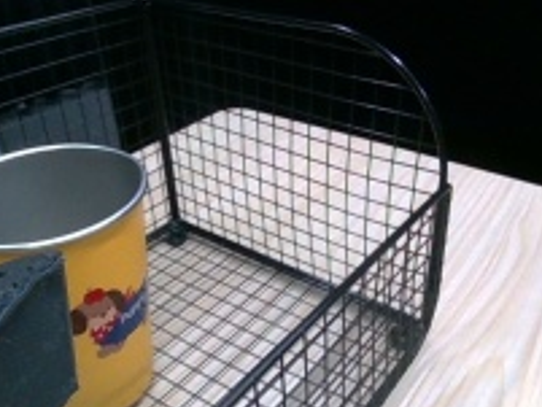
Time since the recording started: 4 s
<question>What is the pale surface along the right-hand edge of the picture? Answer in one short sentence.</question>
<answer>It is a light surface with a wood-grain pattern.</answer>
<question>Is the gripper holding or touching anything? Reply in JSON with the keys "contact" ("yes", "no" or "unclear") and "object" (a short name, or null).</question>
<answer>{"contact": "unclear", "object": null}</answer>
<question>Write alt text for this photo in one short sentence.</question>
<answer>A yellow cup with a cartoon dog on it, by a black wire mesh basket on a pale wood-grain surface.</answer>
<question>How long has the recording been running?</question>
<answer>4 s</answer>
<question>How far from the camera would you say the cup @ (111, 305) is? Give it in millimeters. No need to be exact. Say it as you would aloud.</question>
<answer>Two hundred forty-six millimetres</answer>
